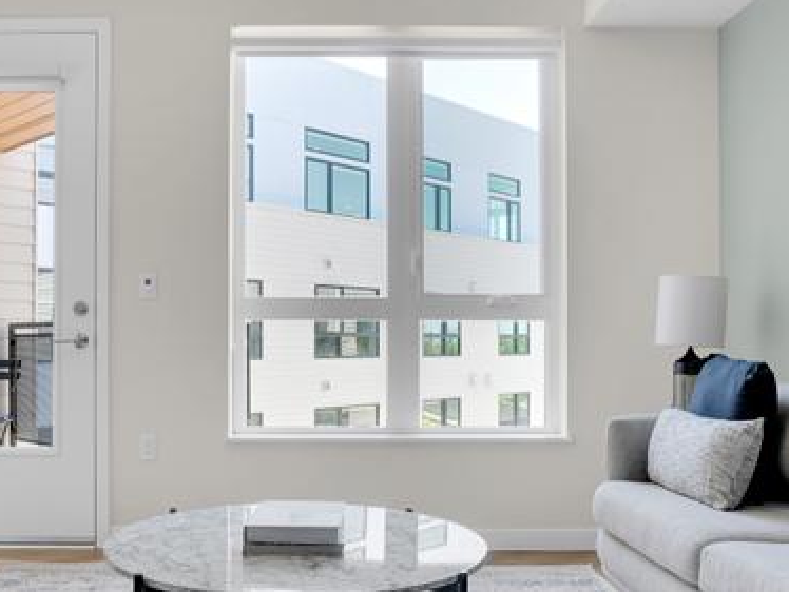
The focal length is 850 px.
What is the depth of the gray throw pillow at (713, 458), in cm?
246.7
